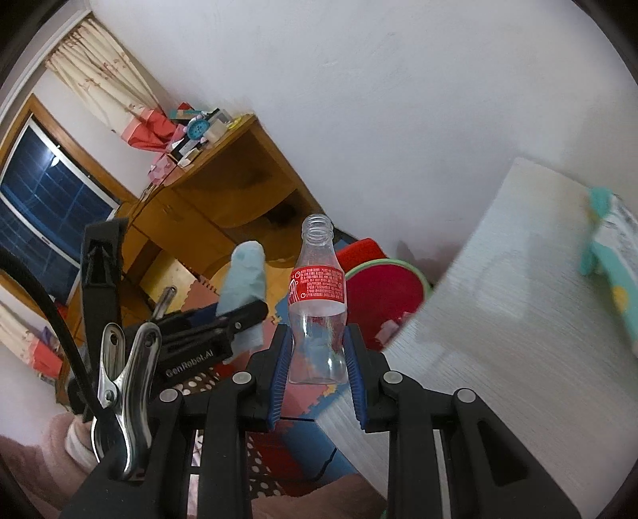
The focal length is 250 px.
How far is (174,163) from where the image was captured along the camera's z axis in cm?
102.5

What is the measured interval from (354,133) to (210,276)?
61.21 inches

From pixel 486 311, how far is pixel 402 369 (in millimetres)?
81

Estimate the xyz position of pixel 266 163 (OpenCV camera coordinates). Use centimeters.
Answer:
(-22.1, -44.2, 96.8)

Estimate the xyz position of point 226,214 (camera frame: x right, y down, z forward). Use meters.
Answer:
(-0.473, -0.267, 1.178)

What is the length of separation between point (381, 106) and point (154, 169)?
3.902ft

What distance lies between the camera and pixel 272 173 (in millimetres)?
1035

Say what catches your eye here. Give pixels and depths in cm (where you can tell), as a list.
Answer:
- dark window (44, 200)
- wooden corner cabinet (223, 208): 116.9 cm
- toy-like blue clock (196, 129): 83.6 cm
- pale table (499, 300): 15.8 cm
- colourful package (618, 272)
- red stool (379, 288): 61.6 cm

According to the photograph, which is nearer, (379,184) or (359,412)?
(359,412)

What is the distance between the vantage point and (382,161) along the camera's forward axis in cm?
47.9

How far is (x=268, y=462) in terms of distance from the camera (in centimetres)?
66.5

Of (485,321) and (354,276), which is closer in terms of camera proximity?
(485,321)

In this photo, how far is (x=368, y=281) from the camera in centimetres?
60.0

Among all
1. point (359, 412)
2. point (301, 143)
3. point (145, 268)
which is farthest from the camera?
point (145, 268)

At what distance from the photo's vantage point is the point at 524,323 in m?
0.137

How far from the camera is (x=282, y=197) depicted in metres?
0.989

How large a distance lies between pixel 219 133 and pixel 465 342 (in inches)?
37.18

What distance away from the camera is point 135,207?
4.222 ft
